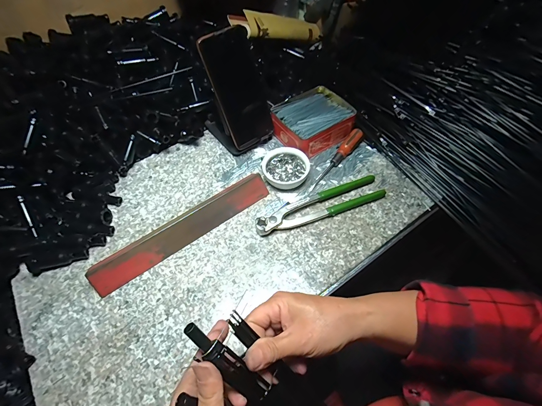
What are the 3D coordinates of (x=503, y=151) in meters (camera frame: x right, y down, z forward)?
(0.342, -0.076, 0.419)

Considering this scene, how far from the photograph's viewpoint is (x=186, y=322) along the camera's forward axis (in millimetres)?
336

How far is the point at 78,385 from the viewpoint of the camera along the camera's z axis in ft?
0.988

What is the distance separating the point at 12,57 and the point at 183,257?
446 mm

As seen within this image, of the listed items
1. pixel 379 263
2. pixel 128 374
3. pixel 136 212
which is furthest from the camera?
pixel 379 263

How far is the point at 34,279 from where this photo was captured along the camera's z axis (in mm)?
371

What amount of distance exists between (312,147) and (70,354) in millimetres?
425

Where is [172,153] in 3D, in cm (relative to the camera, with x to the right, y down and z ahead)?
(-17.2, -8.6, 49.8)

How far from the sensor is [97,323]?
33.7 cm

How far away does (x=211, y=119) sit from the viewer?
525 mm

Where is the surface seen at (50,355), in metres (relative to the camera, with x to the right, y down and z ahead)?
(-0.247, 0.170, 0.318)

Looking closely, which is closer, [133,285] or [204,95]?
[133,285]

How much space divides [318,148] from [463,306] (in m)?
0.303

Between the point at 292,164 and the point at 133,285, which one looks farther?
the point at 292,164

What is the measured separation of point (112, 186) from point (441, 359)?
48.8cm

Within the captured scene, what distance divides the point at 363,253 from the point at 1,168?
510 millimetres

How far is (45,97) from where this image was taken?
446mm

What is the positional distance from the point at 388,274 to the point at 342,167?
249 mm

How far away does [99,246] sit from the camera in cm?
39.4

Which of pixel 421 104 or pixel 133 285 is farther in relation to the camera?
pixel 421 104

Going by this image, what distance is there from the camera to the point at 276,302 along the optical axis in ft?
0.917

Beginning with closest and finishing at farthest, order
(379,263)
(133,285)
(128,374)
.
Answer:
(128,374)
(133,285)
(379,263)

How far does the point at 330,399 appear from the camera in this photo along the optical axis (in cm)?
53.3
